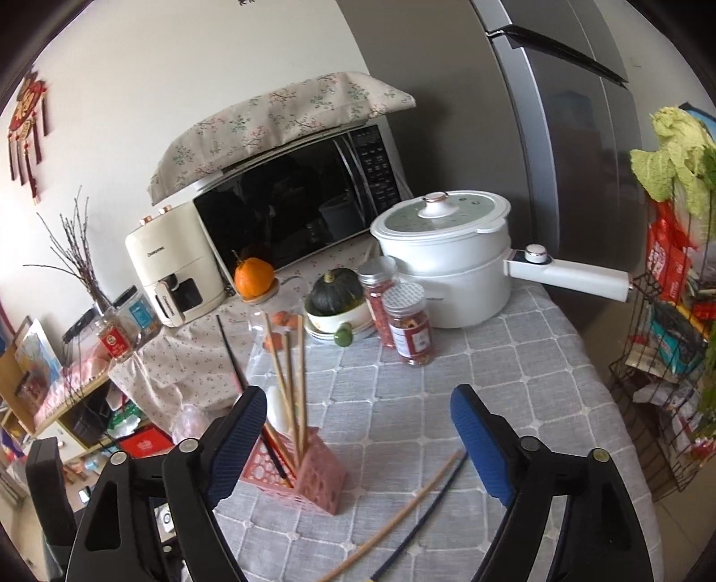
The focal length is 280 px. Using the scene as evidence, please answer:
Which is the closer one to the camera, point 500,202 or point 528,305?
point 500,202

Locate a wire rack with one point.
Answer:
[662,394]

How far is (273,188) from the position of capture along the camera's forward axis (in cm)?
51.6

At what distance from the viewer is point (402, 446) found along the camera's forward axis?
0.311 m

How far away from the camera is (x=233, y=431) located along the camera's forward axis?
0.269 ft

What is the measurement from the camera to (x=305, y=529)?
0.247 metres

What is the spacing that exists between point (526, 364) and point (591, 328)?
577mm

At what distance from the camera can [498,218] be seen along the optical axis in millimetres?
327

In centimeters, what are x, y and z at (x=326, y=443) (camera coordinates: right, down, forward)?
(-4.5, 17.4, 34.5)

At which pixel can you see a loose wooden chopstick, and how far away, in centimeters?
(403, 506), 24.5 centimeters

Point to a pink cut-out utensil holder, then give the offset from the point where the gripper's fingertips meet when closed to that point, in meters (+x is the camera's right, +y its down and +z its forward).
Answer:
(313, 479), offset (-0.047, 0.128, 0.109)

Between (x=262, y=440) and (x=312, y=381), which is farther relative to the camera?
(x=312, y=381)

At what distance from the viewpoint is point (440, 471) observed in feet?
0.873

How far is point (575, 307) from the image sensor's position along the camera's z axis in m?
0.569

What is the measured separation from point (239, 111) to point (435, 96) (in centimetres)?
46.1

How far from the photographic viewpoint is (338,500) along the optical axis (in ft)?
0.885

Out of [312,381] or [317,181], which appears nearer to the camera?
[312,381]

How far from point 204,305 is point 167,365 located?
0.672ft

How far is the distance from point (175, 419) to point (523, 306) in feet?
3.257

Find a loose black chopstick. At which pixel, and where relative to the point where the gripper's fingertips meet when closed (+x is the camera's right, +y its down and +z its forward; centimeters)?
(424, 518), offset (6.6, 17.6, 9.7)

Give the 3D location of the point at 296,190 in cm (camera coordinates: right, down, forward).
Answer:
(-13.6, -26.7, 53.5)
